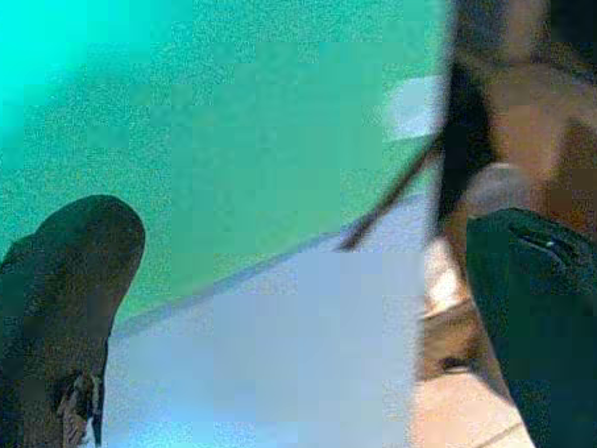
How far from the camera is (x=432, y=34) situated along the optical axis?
317mm

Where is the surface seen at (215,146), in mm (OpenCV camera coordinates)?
(-47, -43, 298)

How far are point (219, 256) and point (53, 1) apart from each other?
191 millimetres

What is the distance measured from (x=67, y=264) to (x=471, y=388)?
933 mm

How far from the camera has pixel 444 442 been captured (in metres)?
0.873

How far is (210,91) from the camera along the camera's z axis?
0.275 m

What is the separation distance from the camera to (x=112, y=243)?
0.094 meters

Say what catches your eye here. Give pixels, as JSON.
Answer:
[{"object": "pale panel", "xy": [269, 374]}]

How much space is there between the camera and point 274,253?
1.254ft

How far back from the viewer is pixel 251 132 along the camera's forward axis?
0.303 m

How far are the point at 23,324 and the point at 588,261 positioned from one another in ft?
0.252

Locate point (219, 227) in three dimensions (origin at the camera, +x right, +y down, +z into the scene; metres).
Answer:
(-0.051, 0.002, 0.340)

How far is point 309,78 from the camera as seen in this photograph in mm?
297

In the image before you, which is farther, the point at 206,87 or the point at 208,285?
the point at 208,285

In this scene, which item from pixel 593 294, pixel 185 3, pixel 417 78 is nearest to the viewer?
pixel 593 294

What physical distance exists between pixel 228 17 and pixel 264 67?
0.114 feet

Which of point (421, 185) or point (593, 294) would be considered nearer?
point (593, 294)

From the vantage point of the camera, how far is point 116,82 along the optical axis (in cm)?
25.0
